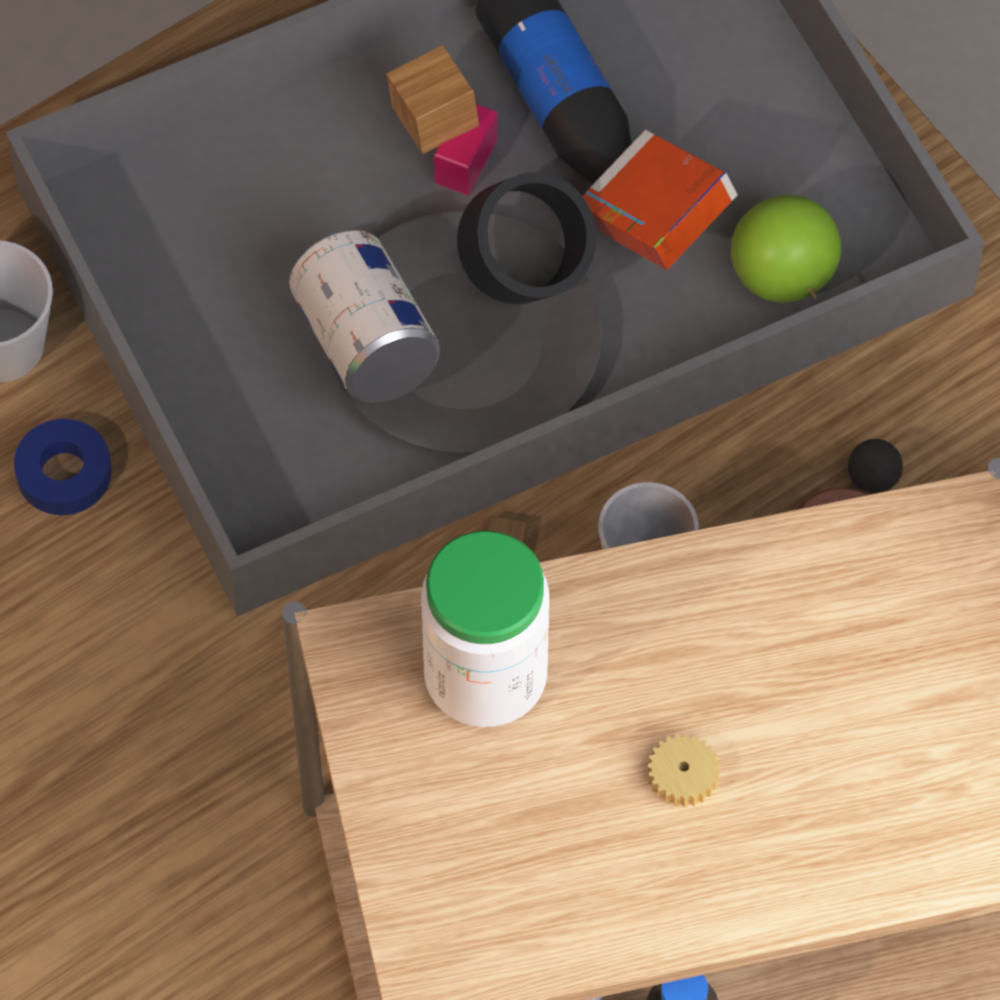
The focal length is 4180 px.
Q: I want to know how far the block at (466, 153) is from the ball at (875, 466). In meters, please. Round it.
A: 0.4
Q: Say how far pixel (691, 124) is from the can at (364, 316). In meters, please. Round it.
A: 0.3
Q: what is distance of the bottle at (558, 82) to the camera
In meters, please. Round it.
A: 3.1
